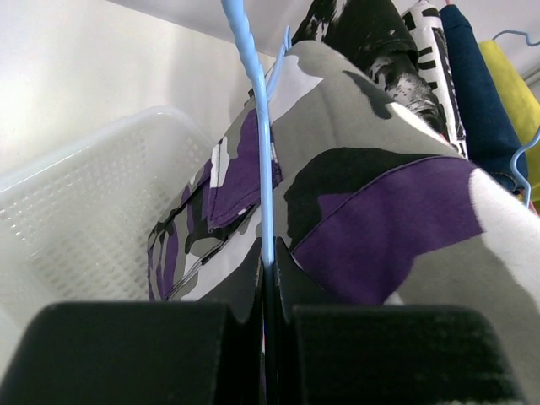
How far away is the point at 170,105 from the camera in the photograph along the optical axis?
0.51 m

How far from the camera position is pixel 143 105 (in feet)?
1.59

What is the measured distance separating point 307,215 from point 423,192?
0.153 ft

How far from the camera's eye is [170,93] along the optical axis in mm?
514

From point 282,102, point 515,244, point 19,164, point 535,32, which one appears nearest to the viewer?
point 515,244

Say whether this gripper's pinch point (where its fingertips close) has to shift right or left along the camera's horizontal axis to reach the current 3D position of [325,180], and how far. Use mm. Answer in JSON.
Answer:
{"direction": "right", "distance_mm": 26}

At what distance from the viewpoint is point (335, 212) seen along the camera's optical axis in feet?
0.43

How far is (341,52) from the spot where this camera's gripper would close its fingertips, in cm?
24.1

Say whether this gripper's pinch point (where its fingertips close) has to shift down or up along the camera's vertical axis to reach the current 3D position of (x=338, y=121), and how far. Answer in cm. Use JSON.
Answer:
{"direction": "up", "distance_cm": 5.7}

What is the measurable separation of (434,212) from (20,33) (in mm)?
575

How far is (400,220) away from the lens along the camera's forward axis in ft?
0.37

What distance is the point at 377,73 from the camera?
269 millimetres

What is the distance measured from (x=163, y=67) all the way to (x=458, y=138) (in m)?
0.45

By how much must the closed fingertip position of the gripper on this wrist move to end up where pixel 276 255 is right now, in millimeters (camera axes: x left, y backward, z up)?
(-4, 31, -1)

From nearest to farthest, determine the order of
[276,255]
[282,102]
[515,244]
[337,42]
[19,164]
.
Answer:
1. [515,244]
2. [276,255]
3. [282,102]
4. [337,42]
5. [19,164]

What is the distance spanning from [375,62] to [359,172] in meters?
0.18

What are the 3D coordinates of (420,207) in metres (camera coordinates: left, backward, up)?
(-0.051, -0.110, -0.001)

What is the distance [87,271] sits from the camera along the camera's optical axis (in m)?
0.35

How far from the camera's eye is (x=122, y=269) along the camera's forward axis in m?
0.36

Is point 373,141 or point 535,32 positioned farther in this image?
point 535,32

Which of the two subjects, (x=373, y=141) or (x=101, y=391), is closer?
(x=101, y=391)

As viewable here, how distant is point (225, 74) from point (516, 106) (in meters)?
0.44

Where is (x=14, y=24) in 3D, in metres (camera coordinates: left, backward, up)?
(0.353, -0.448, 0.249)

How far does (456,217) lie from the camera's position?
4.01 inches

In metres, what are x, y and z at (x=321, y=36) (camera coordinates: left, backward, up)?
(-0.056, -0.356, 0.185)

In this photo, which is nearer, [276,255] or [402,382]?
[402,382]

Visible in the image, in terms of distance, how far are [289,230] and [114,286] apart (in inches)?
11.42
